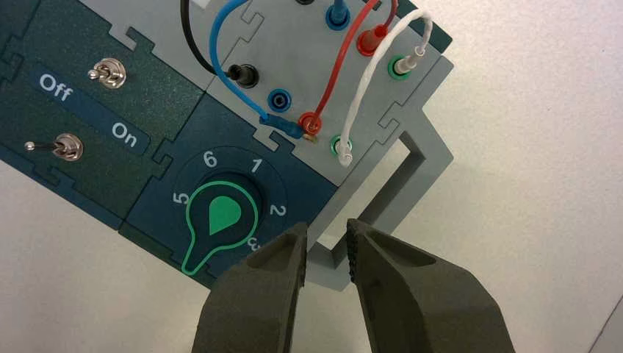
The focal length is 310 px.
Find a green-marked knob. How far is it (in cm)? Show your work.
Position in the image: (222, 215)
Edges: (192, 193), (227, 249)
Apparent size = sqrt((227 - 192)^2 + (249 - 193)^2) = 66 px
Physical size: about 3.9 cm
Distance from the camera = focal length * physical size / apparent size = 310 * 3.9 / 66 = 18.3 cm
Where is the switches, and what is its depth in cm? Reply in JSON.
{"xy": [111, 72], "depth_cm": 17.7}
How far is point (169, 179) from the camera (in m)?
0.20
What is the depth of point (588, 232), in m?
0.30
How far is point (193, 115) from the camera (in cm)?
18.7
